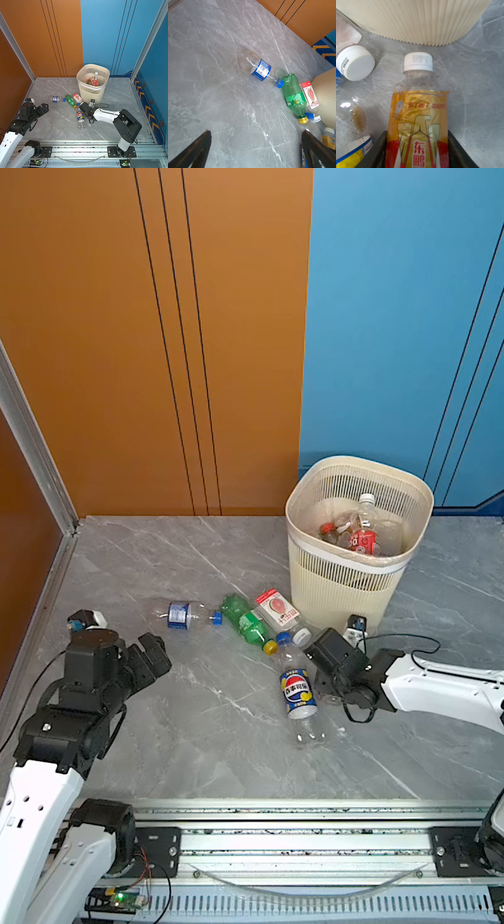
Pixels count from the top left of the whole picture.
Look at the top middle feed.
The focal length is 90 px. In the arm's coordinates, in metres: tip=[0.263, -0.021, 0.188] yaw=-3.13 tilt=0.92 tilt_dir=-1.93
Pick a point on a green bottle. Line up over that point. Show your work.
Green bottle: pixel (294, 94)
Where the gripper would land: (225, 128)
Error right in the picture ~ 0.199 m
Error up in the picture ~ 0.091 m
Picture right, in the arm's axes = (cos(yaw), sin(yaw)) = (cos(-3.13), sin(-3.13)) = (-1.000, -0.012)
Picture up, in the arm's axes = (-sin(yaw), cos(yaw)) = (0.012, -1.000)
Move = error right * picture right + error up * picture up = 0.199 * (-1.000, -0.012) + 0.091 * (0.012, -1.000) = (-0.198, -0.093) m
Target = tip + move = (0.263, -0.021) + (-0.198, -0.093) = (0.065, -0.114) m
Length of the move = sqrt((-0.198)**2 + (-0.093)**2) = 0.219 m
Lined up before the move (within 0.02 m)? 0.219 >= 0.02, so no
